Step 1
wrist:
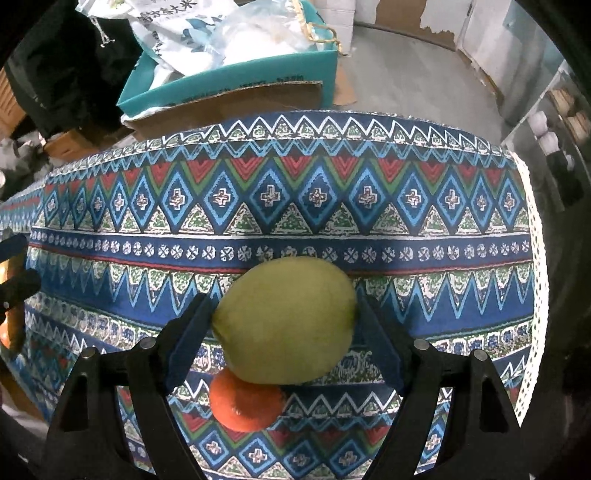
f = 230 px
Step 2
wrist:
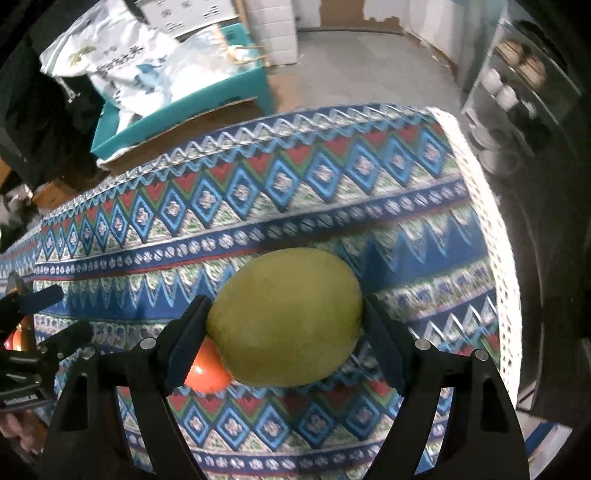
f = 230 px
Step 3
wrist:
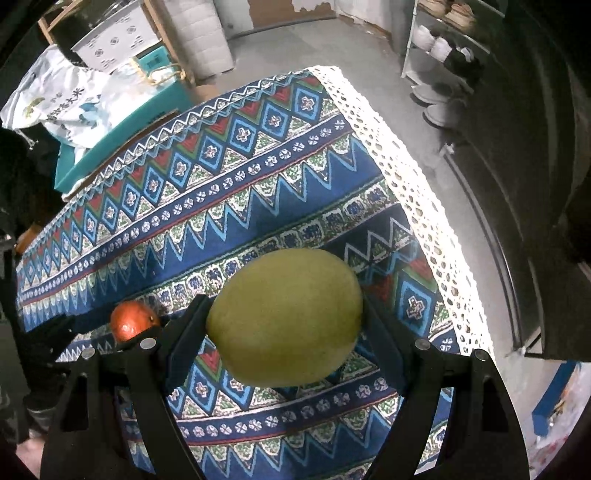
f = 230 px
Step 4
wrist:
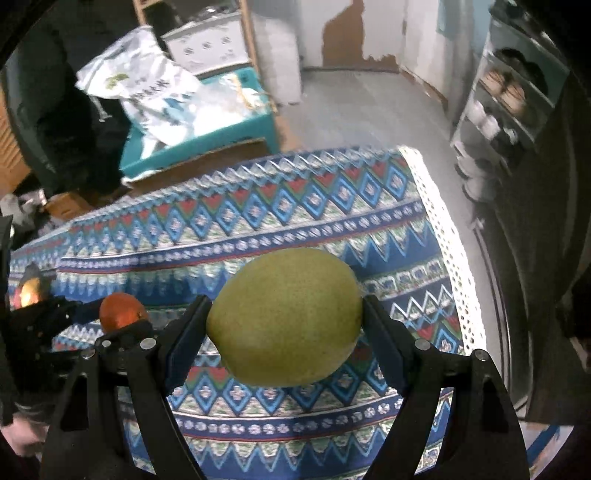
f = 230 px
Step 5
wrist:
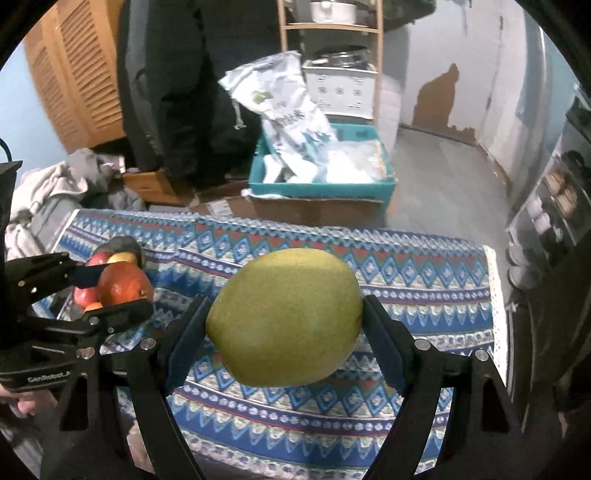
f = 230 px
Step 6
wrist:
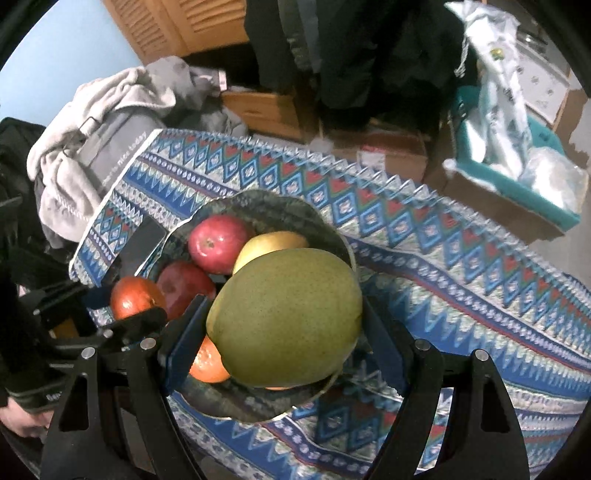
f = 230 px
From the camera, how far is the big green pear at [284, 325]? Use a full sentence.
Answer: From the viewpoint of this photo, the big green pear at [284, 325] is 3.2 in away.
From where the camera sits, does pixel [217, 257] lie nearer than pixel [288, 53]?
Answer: yep
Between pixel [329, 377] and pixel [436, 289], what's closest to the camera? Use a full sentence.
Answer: Of pixel [329, 377] and pixel [436, 289], the lower depth value goes to pixel [329, 377].
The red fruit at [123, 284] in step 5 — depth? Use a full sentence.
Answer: In camera coordinates, the red fruit at [123, 284] in step 5 has a depth of 4.9 in.
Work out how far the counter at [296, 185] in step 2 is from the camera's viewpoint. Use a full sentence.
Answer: The counter at [296, 185] in step 2 appears at a camera distance of 7.5 in.
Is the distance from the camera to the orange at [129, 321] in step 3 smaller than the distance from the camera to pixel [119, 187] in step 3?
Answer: yep
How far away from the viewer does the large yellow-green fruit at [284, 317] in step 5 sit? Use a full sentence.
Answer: The z-distance from the camera to the large yellow-green fruit at [284, 317] in step 5 is 3.3 in.
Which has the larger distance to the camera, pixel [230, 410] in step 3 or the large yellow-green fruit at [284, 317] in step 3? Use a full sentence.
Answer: Between pixel [230, 410] in step 3 and the large yellow-green fruit at [284, 317] in step 3, the one lying at greater depth is pixel [230, 410] in step 3.
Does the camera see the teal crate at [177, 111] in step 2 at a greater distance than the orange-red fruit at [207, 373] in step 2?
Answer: yep
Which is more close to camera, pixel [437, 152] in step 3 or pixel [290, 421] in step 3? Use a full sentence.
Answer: Pixel [437, 152] in step 3 and pixel [290, 421] in step 3 differ in depth, and the closer of them is pixel [290, 421] in step 3.
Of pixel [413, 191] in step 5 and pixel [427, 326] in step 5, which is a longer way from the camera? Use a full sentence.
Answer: Checking pixel [413, 191] in step 5 against pixel [427, 326] in step 5, the farther from the camera turns out to be pixel [413, 191] in step 5.
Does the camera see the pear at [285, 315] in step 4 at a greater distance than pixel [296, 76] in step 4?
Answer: nope
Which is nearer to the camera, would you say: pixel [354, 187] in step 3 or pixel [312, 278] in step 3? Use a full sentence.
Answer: Between pixel [312, 278] in step 3 and pixel [354, 187] in step 3, the nearer to the camera turns out to be pixel [312, 278] in step 3.
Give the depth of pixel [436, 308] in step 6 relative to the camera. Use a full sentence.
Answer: Pixel [436, 308] in step 6 appears at a camera distance of 7.0 in.
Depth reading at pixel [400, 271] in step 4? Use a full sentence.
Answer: Pixel [400, 271] in step 4 sits 8.5 in from the camera.
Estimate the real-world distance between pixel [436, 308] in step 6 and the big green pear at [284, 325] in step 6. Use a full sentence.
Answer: Pixel [436, 308] in step 6 and the big green pear at [284, 325] in step 6 sit about 6.9 in from each other.
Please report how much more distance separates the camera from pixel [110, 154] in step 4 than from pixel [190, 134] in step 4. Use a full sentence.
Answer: Along the optical axis, pixel [110, 154] in step 4 is offset behind pixel [190, 134] in step 4 by 3.6 in.
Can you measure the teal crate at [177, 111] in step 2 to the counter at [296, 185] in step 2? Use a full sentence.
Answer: In the real scene, the teal crate at [177, 111] in step 2 and the counter at [296, 185] in step 2 are separated by 10.2 in, point to point.
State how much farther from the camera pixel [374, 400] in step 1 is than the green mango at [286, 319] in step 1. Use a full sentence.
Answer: Along the depth axis, pixel [374, 400] in step 1 lies beyond the green mango at [286, 319] in step 1 by 1.4 in.
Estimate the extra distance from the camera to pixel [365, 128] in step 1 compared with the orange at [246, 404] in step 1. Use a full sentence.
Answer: The extra depth of pixel [365, 128] in step 1 over the orange at [246, 404] in step 1 is 2.0 in.
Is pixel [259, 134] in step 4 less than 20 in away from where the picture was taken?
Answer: yep
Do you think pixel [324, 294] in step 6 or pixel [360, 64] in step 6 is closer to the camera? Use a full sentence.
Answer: Depth-wise, of pixel [324, 294] in step 6 and pixel [360, 64] in step 6, the nearer is pixel [324, 294] in step 6.
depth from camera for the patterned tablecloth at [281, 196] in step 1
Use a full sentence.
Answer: The distance from the camera to the patterned tablecloth at [281, 196] in step 1 is 6.3 in.
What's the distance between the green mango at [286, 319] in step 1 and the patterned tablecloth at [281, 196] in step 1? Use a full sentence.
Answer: In the real scene, the green mango at [286, 319] in step 1 and the patterned tablecloth at [281, 196] in step 1 are separated by 3.8 in, point to point.
